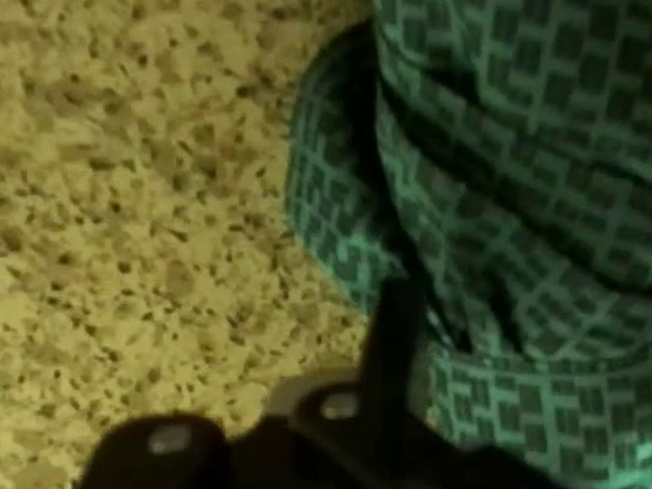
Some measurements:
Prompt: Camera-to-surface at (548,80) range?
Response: 5.6 inches

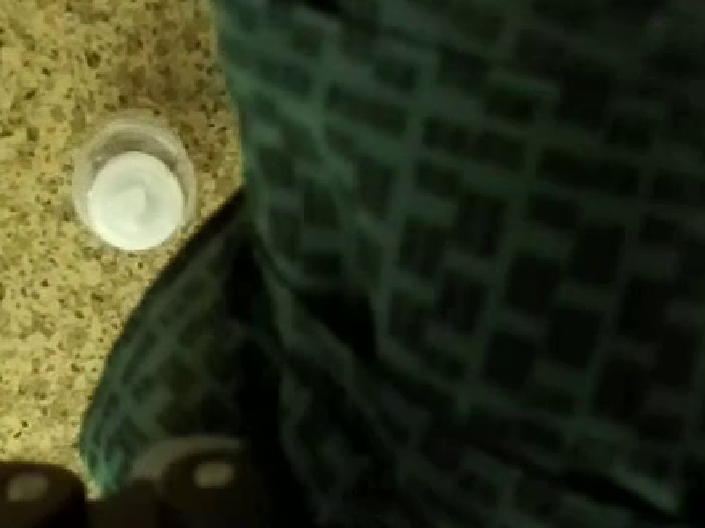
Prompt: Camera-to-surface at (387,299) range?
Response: 4.4 inches

